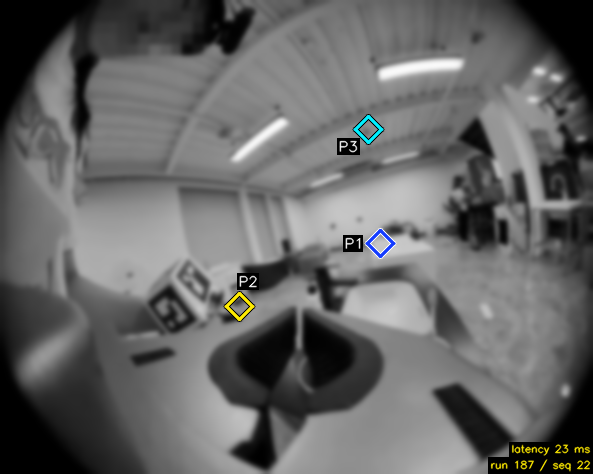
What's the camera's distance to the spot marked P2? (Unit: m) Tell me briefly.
2.48 meters or so.
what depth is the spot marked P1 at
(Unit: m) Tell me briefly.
Close to 2.34 meters.
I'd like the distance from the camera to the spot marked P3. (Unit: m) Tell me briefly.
Depth: 2.45 meters.
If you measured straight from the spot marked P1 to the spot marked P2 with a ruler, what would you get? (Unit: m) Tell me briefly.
roughly 2.93 meters
